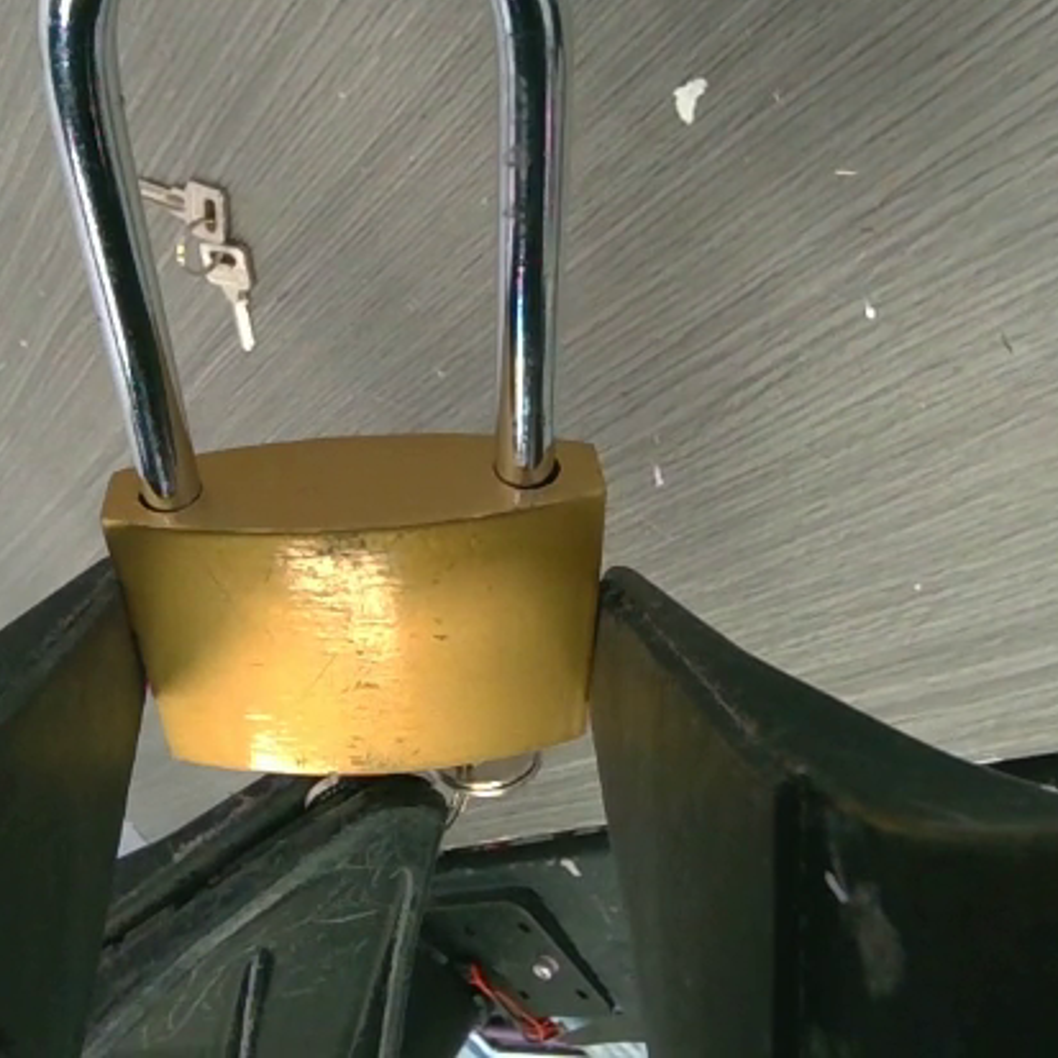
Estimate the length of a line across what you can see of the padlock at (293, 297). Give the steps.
Actual span ≈ 4.6 cm
Endpoints: (101, 315), (555, 274)
Span in the image = √((555 − 101)² + (315 − 274)²) = 456 px
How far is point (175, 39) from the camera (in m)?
0.323
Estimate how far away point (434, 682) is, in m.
0.137
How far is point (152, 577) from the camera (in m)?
0.131
